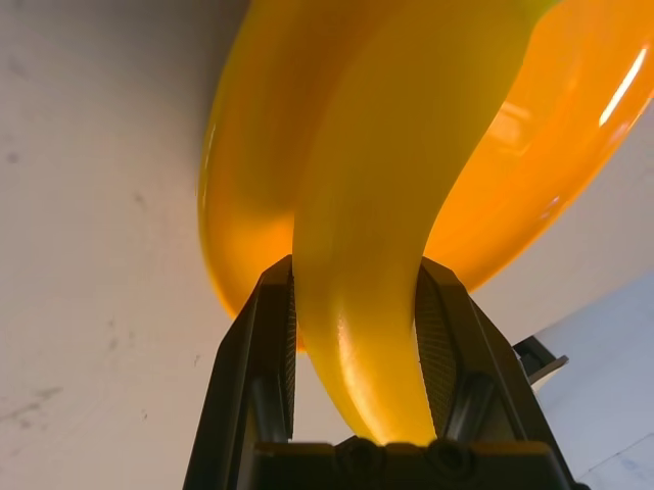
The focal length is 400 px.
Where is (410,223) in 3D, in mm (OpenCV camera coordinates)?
(21, -5, 97)

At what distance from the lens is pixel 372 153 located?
0.293 feet

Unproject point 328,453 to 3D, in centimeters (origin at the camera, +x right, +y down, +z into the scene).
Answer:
(0.1, 3.2, 6.0)

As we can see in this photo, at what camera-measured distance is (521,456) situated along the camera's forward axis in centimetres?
6.0

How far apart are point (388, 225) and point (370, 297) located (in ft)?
0.064

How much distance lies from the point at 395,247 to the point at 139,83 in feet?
0.229

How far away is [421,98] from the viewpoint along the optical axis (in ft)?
0.281

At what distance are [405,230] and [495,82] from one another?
38 mm

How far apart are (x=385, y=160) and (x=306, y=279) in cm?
3.6

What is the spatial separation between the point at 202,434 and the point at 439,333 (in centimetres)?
5.5

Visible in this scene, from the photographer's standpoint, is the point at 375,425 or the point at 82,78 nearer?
the point at 82,78

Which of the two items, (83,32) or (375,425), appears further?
(375,425)

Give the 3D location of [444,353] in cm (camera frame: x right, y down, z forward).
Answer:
(2.7, 2.5, 9.0)

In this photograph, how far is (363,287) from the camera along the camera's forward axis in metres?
0.101

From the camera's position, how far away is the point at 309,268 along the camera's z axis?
103 mm

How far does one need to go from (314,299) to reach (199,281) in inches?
2.14

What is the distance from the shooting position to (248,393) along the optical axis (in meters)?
0.075

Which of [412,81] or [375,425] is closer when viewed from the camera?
[412,81]

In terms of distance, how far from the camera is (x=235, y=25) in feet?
0.297

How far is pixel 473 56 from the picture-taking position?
0.085 meters

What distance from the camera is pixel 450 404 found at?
86 mm
